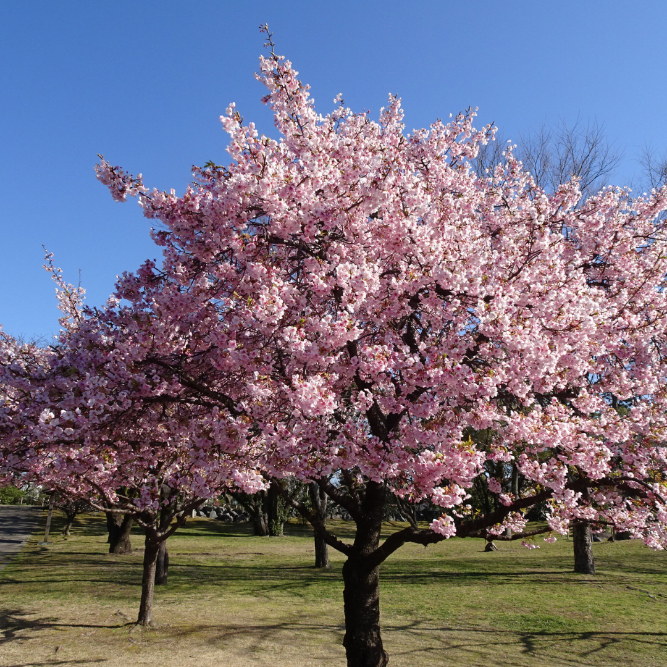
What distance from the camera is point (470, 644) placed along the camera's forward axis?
9359mm

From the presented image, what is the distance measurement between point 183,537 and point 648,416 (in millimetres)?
26390

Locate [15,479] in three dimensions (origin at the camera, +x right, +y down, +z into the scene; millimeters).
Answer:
(-6420, 2951, 9648)

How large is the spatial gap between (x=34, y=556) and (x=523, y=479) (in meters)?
23.8

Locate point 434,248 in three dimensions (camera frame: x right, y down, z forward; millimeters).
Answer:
(1303, -1095, 6160)

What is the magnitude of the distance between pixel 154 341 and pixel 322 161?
328 centimetres

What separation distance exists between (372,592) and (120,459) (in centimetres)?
458

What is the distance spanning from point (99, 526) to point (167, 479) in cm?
2587

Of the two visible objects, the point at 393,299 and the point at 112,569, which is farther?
the point at 112,569

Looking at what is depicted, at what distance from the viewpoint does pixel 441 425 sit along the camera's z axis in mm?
5961

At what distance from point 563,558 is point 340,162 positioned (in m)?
19.8

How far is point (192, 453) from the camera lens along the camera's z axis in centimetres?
646

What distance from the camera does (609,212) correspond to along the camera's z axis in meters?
9.17

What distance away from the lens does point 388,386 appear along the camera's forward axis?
21.1 ft

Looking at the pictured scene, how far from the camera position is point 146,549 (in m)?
10.6

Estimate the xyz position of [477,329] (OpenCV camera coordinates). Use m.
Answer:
(1.88, -0.05, 6.27)

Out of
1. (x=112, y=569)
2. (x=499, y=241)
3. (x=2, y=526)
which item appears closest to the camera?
(x=499, y=241)

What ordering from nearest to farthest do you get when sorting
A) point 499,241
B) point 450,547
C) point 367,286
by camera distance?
1. point 367,286
2. point 499,241
3. point 450,547

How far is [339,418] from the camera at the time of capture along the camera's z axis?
717 cm

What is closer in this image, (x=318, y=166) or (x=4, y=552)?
(x=318, y=166)

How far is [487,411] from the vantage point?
580 centimetres

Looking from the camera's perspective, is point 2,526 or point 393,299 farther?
point 2,526

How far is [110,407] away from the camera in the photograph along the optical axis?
5.73 meters
